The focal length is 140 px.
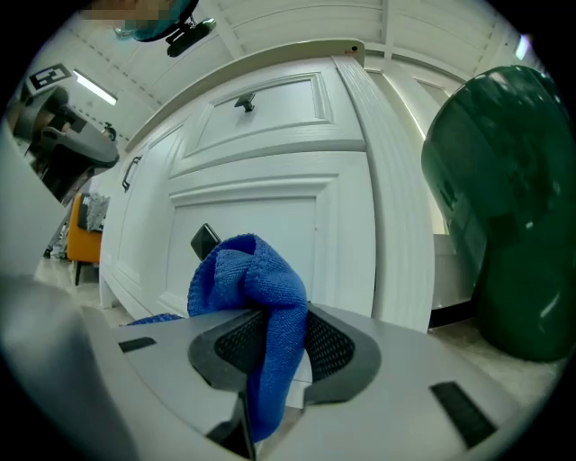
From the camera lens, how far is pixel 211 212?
0.14 metres

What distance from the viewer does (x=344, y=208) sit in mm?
107

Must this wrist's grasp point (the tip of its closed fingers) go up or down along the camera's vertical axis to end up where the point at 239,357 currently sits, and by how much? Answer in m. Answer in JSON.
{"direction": "down", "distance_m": 0.017}

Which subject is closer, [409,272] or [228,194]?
[409,272]

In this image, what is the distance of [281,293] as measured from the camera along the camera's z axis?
0.08 metres

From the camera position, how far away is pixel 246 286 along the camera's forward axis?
3.26 inches

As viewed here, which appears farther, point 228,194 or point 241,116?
point 241,116

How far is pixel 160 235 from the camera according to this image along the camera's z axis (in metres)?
0.16

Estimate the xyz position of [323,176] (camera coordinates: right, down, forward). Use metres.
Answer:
(0.032, -0.053, 0.114)

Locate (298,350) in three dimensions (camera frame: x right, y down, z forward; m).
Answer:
(0.008, 0.085, 0.084)

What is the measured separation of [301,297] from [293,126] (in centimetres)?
17.6

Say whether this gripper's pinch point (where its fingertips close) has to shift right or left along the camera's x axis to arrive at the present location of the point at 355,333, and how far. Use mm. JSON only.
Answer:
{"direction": "right", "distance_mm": 40}

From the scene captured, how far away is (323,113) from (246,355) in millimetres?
242

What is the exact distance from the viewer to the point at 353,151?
4.40 inches

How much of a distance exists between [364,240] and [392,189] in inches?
2.11

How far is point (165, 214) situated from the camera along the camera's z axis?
0.536 ft

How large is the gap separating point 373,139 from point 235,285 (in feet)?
0.59

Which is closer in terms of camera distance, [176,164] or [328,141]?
[328,141]

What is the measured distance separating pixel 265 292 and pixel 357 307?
0.07 m

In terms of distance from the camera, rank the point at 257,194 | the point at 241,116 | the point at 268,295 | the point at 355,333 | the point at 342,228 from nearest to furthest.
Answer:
the point at 355,333, the point at 268,295, the point at 342,228, the point at 257,194, the point at 241,116

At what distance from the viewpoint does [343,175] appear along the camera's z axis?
0.11 meters

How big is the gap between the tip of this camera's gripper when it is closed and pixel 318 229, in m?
0.07

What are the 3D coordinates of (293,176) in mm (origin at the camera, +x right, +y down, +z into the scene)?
(6, -57, 121)

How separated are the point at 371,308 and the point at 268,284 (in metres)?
0.08

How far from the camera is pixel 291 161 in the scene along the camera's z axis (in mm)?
124

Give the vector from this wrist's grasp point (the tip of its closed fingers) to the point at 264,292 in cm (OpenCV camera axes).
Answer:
(-0.8, -1.9, -2.6)

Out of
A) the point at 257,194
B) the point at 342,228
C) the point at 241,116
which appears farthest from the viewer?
the point at 241,116
